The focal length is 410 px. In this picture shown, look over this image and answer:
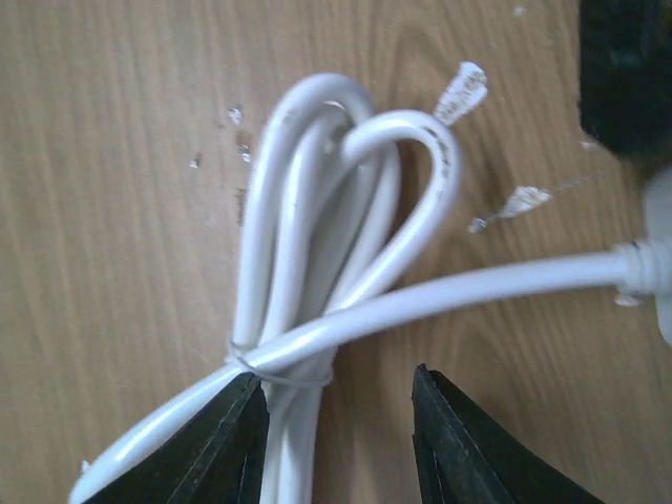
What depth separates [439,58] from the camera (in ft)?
0.383

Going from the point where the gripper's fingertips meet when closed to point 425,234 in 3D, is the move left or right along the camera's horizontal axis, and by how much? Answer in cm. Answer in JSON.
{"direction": "right", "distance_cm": 2.2}

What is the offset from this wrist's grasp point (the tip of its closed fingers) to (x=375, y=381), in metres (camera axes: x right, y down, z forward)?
(0.011, 0.005, 0.024)

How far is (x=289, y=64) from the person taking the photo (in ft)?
0.415

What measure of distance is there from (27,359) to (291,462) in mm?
109

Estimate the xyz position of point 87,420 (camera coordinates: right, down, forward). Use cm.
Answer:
(-8.7, 5.8, 14.2)

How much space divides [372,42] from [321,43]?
0.051ft

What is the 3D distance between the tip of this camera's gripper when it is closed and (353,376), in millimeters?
26

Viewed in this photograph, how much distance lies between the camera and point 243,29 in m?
0.130

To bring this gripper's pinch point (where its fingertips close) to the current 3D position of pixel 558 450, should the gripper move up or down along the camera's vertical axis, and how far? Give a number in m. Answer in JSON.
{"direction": "down", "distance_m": 0.020}

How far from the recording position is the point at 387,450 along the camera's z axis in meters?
0.119

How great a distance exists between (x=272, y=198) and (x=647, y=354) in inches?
4.09

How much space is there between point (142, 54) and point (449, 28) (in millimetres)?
101

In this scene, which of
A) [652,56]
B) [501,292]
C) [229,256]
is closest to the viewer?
[652,56]

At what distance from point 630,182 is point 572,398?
59mm

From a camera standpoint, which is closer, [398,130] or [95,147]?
[398,130]

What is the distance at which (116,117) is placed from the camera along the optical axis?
0.140 metres

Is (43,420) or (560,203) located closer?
(560,203)

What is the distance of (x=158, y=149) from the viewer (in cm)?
13.7

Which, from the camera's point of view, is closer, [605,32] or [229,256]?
[605,32]

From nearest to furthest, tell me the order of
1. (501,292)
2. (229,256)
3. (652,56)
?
1. (652,56)
2. (501,292)
3. (229,256)

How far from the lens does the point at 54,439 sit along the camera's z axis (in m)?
0.145

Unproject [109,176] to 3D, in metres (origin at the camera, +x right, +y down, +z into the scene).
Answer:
(-0.079, -0.026, 0.141)

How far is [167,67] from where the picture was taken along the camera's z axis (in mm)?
136

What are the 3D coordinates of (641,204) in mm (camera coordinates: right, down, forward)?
(79, -13, 105)

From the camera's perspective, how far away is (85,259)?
0.468 feet

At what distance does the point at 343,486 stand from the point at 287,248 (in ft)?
0.246
